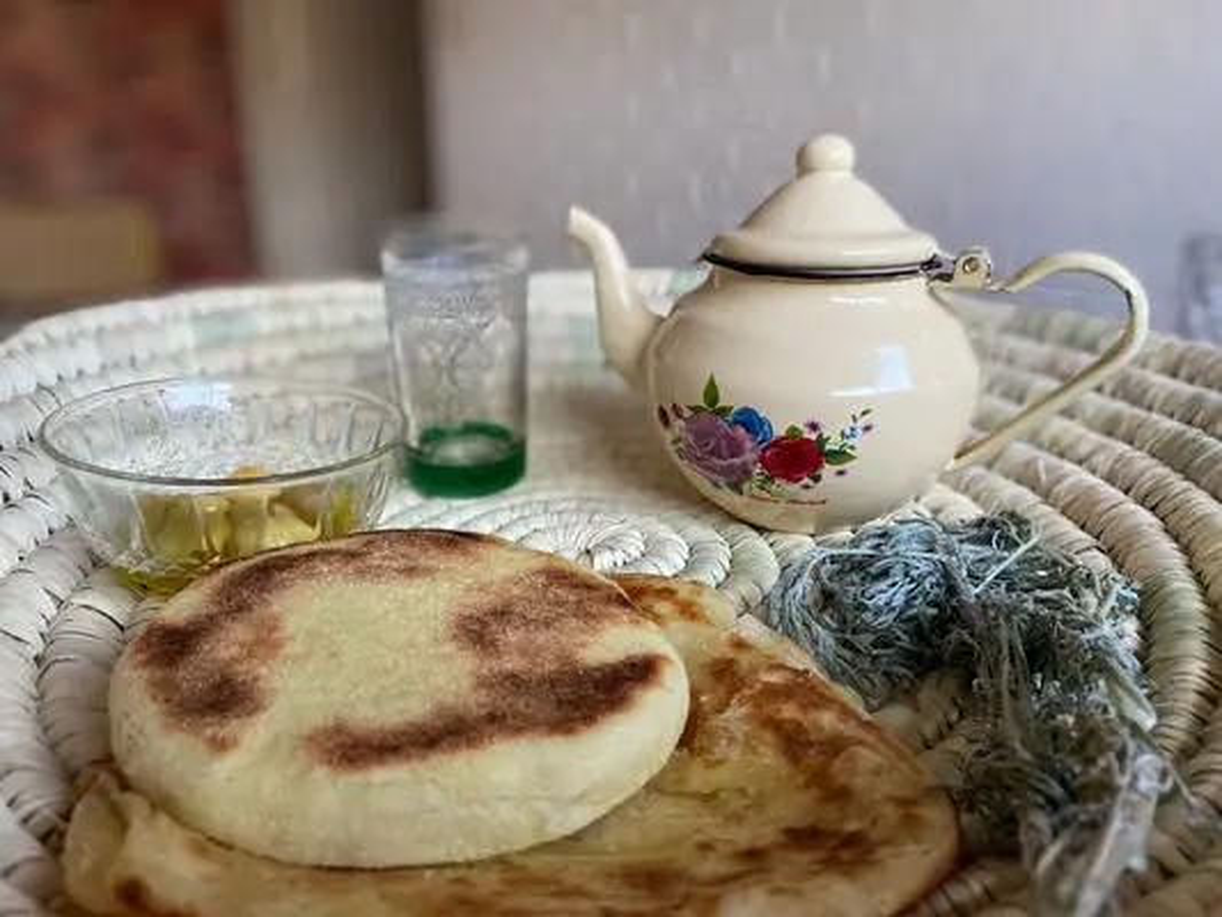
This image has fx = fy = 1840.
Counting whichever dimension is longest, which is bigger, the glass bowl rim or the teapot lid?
The glass bowl rim.
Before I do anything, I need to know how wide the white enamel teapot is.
Roughly 15.8 cm.
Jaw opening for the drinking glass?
Roughly 4.5 cm.
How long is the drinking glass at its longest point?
Roughly 9.4 cm.
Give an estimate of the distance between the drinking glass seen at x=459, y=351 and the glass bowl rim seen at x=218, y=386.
Roughly 8.1 cm.
